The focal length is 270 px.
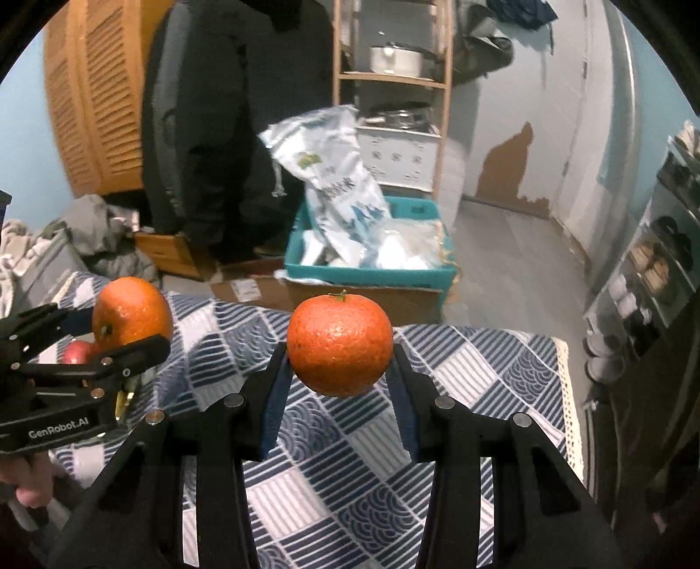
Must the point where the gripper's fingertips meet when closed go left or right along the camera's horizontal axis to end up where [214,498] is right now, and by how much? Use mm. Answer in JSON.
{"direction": "left", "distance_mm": 28}

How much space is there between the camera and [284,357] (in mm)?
104

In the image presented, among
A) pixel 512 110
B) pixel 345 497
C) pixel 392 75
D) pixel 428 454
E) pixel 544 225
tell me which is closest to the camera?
pixel 428 454

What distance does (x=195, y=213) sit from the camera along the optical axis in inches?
22.58

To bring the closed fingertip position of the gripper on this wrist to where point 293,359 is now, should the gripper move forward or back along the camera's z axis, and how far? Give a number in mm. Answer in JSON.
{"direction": "back", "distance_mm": 26}

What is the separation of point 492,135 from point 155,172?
61.45 inches

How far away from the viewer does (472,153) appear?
4.170 ft

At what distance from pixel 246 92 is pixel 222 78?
0.067 metres

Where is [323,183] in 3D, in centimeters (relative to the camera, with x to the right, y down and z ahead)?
(-3.0, -19.8, 51.4)

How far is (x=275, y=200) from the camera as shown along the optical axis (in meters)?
0.620

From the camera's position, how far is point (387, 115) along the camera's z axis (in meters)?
0.675

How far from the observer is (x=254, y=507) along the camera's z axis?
221 mm

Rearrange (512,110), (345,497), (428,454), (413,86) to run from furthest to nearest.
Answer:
(512,110) > (413,86) > (345,497) > (428,454)

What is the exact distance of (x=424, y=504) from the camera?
8.79 inches

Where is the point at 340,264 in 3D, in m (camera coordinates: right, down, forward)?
(0.003, -0.040, 0.568)

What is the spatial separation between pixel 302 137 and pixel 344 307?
0.481 metres

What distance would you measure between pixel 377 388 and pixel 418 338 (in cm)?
9.0

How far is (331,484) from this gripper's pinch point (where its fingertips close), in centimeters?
23.3

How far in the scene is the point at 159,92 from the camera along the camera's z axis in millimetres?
411

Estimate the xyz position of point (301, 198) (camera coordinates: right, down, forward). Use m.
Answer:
(-0.093, -0.209, 0.646)

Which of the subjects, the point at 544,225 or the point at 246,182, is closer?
the point at 246,182

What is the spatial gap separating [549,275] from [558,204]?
664 millimetres

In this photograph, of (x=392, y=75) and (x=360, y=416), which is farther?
(x=392, y=75)

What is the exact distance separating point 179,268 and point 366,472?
98.5 centimetres

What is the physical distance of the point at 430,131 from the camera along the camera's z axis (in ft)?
2.143

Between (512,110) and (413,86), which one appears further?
(512,110)

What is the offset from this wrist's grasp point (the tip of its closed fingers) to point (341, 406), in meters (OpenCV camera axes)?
(0.003, 0.123, 0.194)
